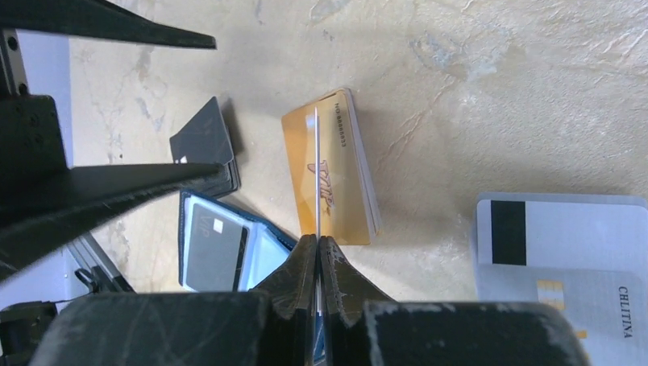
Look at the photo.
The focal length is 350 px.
Find the distance between the silver-grey cards at (x=589, y=236) and the camera. Roughly is fine. Don't use digits. (Use unknown if it's out of view.)
Answer: five inches
